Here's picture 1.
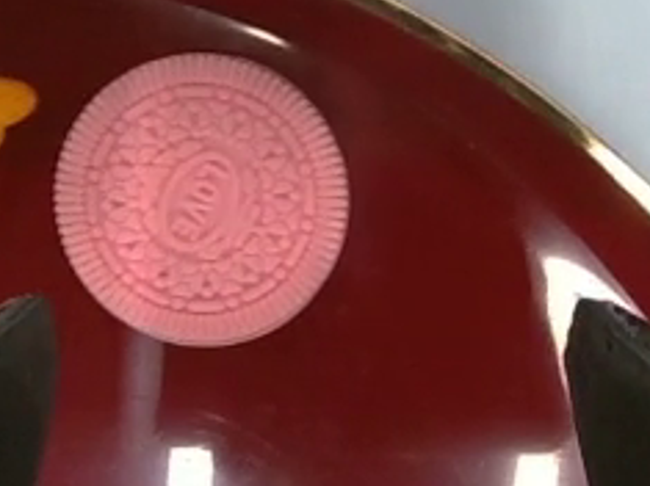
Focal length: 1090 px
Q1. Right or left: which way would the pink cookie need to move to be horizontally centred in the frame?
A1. right

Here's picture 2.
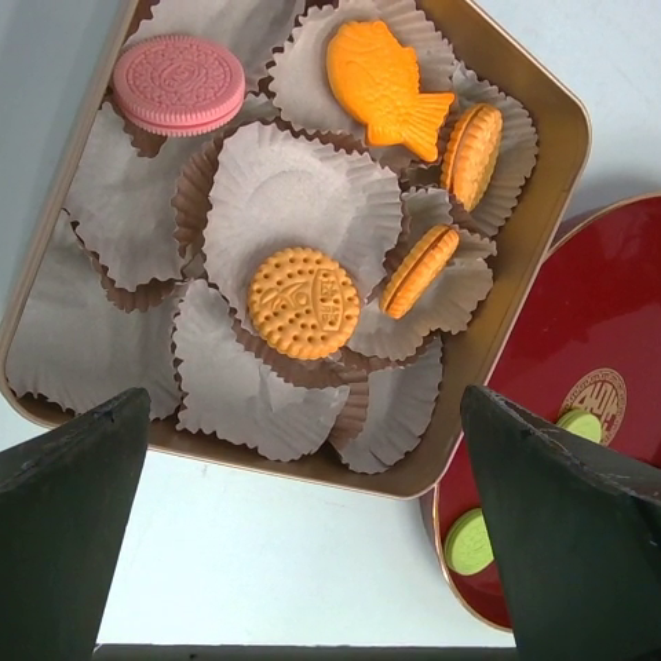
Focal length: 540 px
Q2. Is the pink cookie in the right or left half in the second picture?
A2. left

